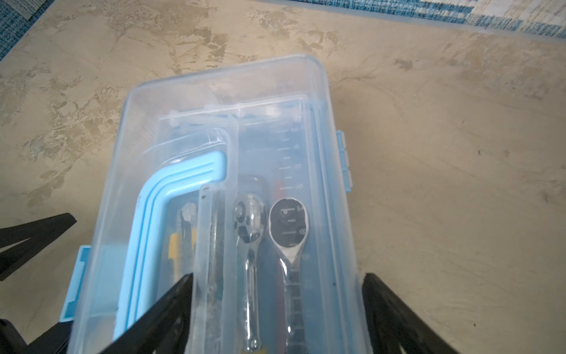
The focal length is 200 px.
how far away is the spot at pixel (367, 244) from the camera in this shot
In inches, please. Approximately 7.9 in
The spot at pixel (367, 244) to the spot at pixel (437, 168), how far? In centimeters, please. Approximately 10.9 cm
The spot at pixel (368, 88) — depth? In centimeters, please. Approximately 25.7 cm
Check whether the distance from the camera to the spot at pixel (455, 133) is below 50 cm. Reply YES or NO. YES
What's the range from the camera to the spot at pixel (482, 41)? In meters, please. Approximately 0.253 m
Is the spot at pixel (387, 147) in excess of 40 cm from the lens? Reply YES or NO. NO
